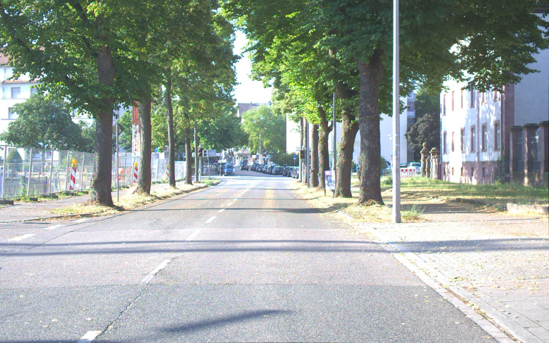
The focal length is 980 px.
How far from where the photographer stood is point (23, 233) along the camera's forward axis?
19.8m

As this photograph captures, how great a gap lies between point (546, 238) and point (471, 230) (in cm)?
263

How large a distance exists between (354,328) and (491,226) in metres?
11.6

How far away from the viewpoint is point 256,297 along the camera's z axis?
399 inches

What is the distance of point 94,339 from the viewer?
7.86m

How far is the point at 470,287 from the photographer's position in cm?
1101

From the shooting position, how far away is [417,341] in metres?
7.83

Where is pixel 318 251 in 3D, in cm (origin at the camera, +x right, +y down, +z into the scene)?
(70, 126, 1497)

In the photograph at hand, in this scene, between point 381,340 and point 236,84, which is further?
point 236,84

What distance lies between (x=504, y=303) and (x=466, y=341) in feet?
6.71

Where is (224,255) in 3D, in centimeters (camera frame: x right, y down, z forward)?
(-71, 130, 1454)

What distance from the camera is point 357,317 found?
8967mm

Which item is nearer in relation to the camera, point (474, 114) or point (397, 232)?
point (397, 232)

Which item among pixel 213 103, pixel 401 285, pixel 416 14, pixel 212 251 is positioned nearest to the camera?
pixel 401 285

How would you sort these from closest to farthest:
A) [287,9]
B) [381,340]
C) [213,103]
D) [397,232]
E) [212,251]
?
[381,340] → [212,251] → [397,232] → [287,9] → [213,103]

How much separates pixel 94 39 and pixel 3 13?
3231 mm

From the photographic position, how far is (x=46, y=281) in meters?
11.7

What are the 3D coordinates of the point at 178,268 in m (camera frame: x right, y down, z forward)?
(-1.22, 1.30, 12.67)

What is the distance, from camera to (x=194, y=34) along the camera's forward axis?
133 ft

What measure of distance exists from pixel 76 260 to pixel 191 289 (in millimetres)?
4164

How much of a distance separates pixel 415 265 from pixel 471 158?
64768 millimetres

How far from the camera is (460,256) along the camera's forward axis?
46.3 ft

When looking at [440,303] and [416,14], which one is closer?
[440,303]
